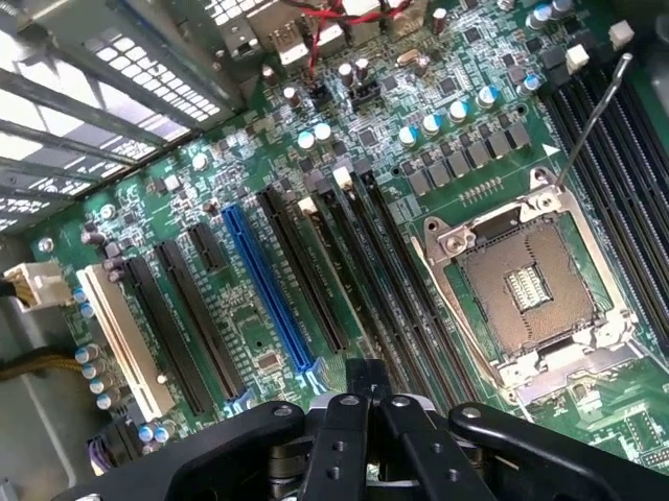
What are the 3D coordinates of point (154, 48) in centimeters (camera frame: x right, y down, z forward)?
(-6.0, -6.9, 13.6)

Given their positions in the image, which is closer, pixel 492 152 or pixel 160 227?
pixel 492 152

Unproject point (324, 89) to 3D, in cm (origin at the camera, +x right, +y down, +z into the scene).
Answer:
(-0.4, -7.8, 19.1)

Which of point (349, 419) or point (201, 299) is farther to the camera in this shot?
point (201, 299)

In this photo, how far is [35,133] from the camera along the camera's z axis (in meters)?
0.15

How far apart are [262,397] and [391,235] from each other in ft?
0.36

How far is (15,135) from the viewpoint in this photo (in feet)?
0.48

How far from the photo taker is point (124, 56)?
0.13m

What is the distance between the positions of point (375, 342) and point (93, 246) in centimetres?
16.1

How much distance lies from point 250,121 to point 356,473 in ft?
0.60

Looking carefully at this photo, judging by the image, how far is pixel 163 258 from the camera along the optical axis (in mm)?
209

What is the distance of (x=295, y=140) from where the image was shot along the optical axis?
0.21 meters

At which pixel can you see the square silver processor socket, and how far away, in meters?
(523, 287), 0.201 meters

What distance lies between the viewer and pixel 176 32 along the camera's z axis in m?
0.15

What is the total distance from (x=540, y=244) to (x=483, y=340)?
0.05m

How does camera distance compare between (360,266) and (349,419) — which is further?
(360,266)

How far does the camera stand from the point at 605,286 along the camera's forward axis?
19.6 centimetres

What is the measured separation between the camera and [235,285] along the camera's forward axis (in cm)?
21.7
